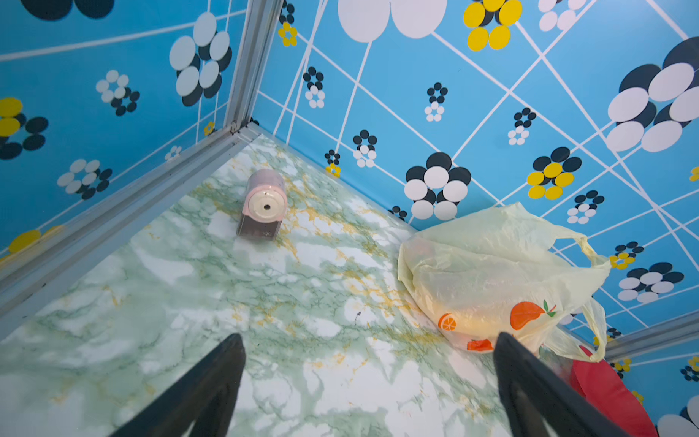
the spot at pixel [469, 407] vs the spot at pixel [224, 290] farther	The spot at pixel [469, 407]
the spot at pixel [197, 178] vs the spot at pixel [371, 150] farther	The spot at pixel [371, 150]
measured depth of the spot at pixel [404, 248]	526 mm
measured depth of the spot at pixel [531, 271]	414 mm
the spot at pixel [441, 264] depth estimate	474 mm
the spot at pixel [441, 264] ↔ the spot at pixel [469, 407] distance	216 mm
